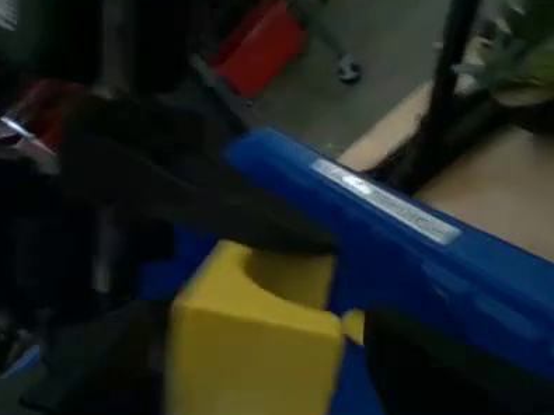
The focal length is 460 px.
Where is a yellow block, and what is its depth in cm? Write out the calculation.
Pixel: (254, 335)
Edge pixels: (170, 342), (338, 367)
Apparent size = √((338 - 170)² + (367 - 342)²) = 170 px
Physical size ≈ 3.8 cm
Distance = focal length · physical size / apparent size = 460 · 3.8 / 170 = 10.3 cm
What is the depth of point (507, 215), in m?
0.424
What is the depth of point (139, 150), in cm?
13.7
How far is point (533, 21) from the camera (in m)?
0.413
